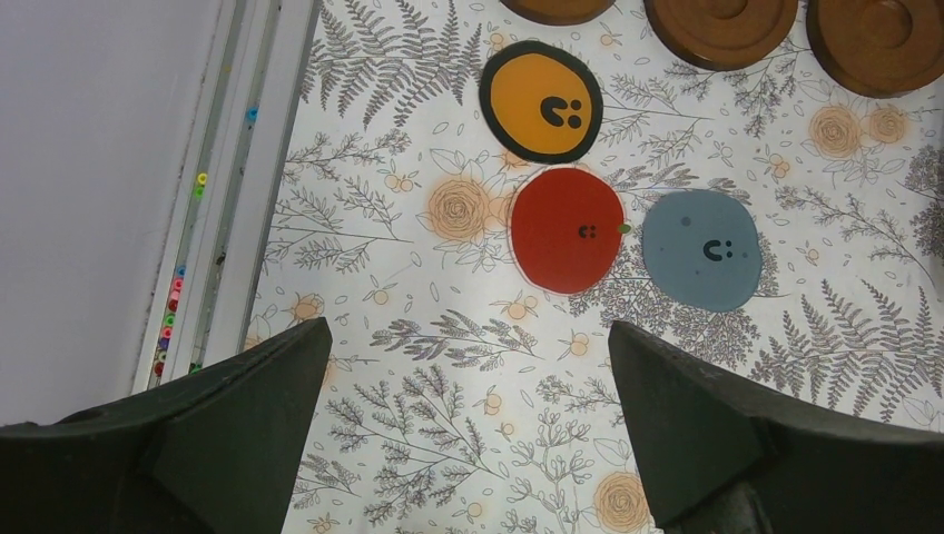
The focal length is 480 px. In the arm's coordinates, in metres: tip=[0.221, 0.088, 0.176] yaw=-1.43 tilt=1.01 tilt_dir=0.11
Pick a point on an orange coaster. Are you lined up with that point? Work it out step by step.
Orange coaster: pixel (539, 89)
Going straight down, the gripper lands at: (456, 334)
Error right in the image ~ 0.055 m
Error up in the image ~ 0.168 m
Image right, in the arm's axes = (cos(yaw), sin(yaw)) = (cos(-1.43), sin(-1.43)) = (0.140, -0.990)
Image up, in the arm's axes = (-sin(yaw), cos(yaw)) = (0.990, 0.140)
Move = error right * image right + error up * image up = 0.055 * (0.140, -0.990) + 0.168 * (0.990, 0.140) = (0.174, -0.031) m
Target = tip + move = (0.221, 0.088) + (0.174, -0.031) = (0.395, 0.057) m
Length of the move = sqrt(0.174**2 + (-0.031)**2) = 0.177 m
Lined up (within 0.02 m)? 0.177 >= 0.02, so no
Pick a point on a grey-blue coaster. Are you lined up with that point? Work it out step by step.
Grey-blue coaster: pixel (702, 260)
Going straight down, the gripper lands at: (456, 334)
Error right in the image ~ 0.169 m
Error up in the image ~ 0.051 m
Image right, in the arm's axes = (cos(yaw), sin(yaw)) = (cos(-1.43), sin(-1.43)) = (0.140, -0.990)
Image up, in the arm's axes = (-sin(yaw), cos(yaw)) = (0.990, 0.140)
Move = error right * image right + error up * image up = 0.169 * (0.140, -0.990) + 0.051 * (0.990, 0.140) = (0.074, -0.160) m
Target = tip + move = (0.221, 0.088) + (0.074, -0.160) = (0.295, -0.072) m
Length of the move = sqrt(0.074**2 + (-0.160)**2) = 0.176 m
Lined up (within 0.02 m)? 0.176 >= 0.02, so no
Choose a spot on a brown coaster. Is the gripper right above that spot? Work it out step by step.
Brown coaster: pixel (719, 33)
Going straight down, the gripper lands at: (456, 334)
Error right in the image ~ 0.183 m
Error up in the image ~ 0.211 m
Image right, in the arm's axes = (cos(yaw), sin(yaw)) = (cos(-1.43), sin(-1.43)) = (0.140, -0.990)
Image up, in the arm's axes = (-sin(yaw), cos(yaw)) = (0.990, 0.140)
Move = error right * image right + error up * image up = 0.183 * (0.140, -0.990) + 0.211 * (0.990, 0.140) = (0.235, -0.152) m
Target = tip + move = (0.221, 0.088) + (0.235, -0.152) = (0.456, -0.064) m
Length of the move = sqrt(0.235**2 + (-0.152)**2) = 0.280 m
Lined up (within 0.02 m)? 0.280 >= 0.02, so no
